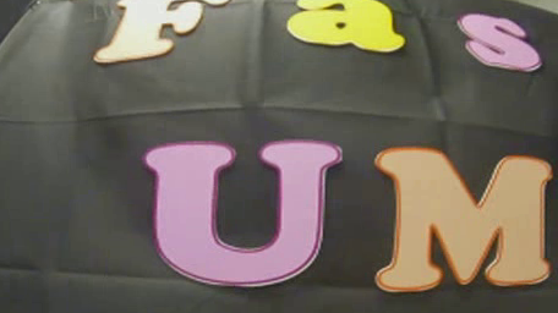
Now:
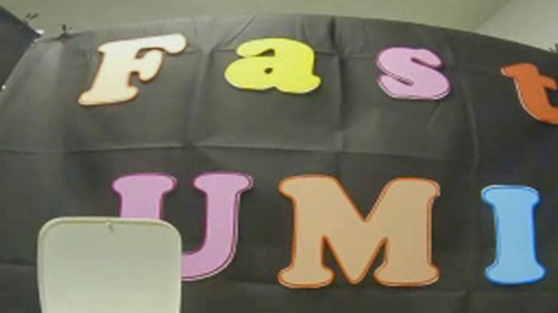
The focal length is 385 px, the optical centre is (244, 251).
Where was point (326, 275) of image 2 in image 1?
[433, 275]
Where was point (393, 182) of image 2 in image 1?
[505, 160]
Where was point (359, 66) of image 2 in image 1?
[441, 29]
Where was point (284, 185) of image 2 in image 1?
[382, 159]
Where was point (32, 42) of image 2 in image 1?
[36, 0]
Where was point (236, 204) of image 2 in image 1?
[321, 183]
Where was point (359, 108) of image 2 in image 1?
[452, 73]
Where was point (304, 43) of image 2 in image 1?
[375, 0]
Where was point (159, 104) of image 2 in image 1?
[204, 59]
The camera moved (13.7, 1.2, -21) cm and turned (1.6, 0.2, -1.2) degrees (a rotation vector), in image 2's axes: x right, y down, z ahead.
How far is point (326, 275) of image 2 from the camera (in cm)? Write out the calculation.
Match in image 1: (433, 275)
Lens distortion: too large to triangulate
Estimated depth ≈ 79.4 cm
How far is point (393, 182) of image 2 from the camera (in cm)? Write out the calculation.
Match in image 1: (505, 160)
Lens distortion: too large to triangulate
Estimated depth ≈ 76.3 cm
